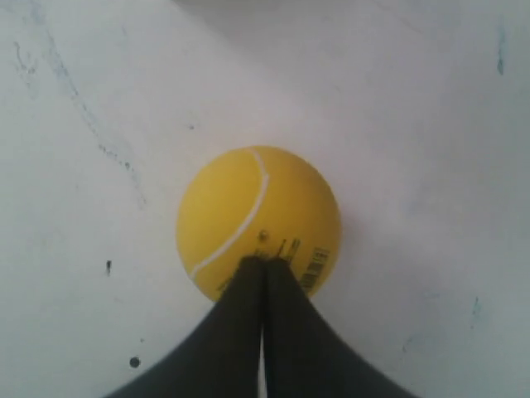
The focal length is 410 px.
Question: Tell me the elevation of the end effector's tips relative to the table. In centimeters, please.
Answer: 6.0

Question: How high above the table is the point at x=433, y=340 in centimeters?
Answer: 0.0

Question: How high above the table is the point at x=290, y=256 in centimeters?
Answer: 5.7

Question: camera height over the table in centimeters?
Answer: 17.7

